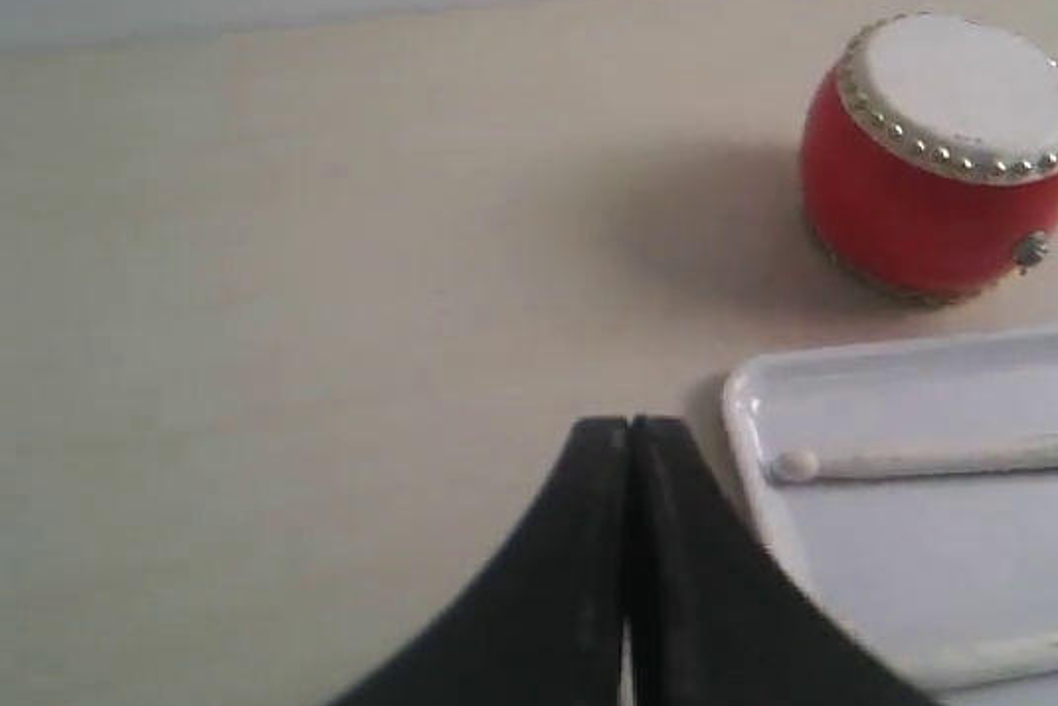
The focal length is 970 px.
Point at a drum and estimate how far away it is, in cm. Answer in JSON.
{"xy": [946, 129], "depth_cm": 45.2}
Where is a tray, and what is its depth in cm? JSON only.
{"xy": [920, 564], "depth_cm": 41.9}
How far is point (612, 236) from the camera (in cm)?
53.3
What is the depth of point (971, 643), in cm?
39.7
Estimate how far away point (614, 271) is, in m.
0.517
